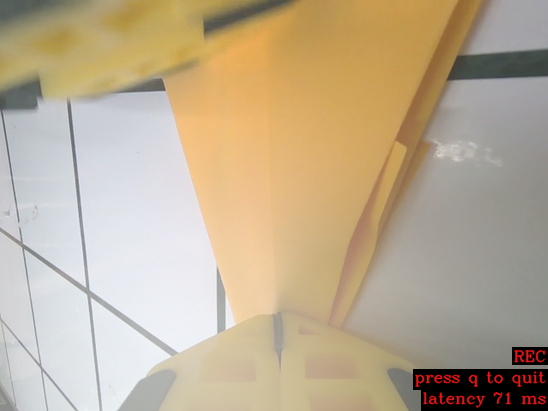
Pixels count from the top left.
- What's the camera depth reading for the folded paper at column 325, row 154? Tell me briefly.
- About 7.3 cm from the camera.
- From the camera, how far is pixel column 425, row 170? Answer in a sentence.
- It's about 6.4 cm away.
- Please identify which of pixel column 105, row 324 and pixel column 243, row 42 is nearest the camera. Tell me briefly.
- pixel column 243, row 42
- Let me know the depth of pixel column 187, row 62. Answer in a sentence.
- It's 8.6 cm away.
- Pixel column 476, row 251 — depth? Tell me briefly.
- Close to 6.1 cm.
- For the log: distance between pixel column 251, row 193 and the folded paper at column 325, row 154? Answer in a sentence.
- It's about 2.4 cm.
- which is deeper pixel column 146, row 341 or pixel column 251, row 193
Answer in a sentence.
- Pixel column 146, row 341 is more distant.
